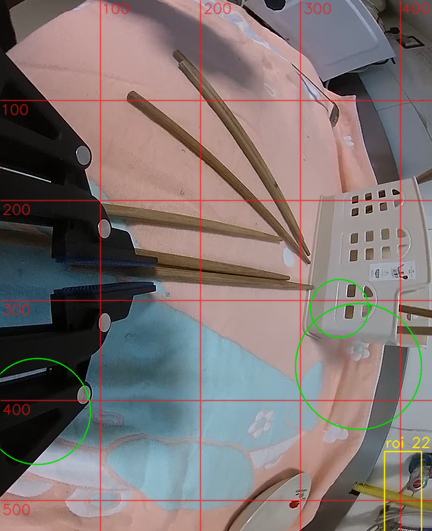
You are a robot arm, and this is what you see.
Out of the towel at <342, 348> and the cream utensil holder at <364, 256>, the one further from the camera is the towel.
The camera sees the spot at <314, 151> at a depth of 30.7 centimetres.
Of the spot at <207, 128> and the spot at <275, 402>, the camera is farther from the spot at <275, 402>.
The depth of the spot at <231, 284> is 17.7 centimetres.
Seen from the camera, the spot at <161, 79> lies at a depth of 14.5 centimetres.
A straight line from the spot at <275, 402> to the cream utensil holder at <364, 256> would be 17.9 centimetres long.
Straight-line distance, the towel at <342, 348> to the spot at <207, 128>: 35.1 centimetres.
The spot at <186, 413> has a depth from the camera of 14.1 centimetres.
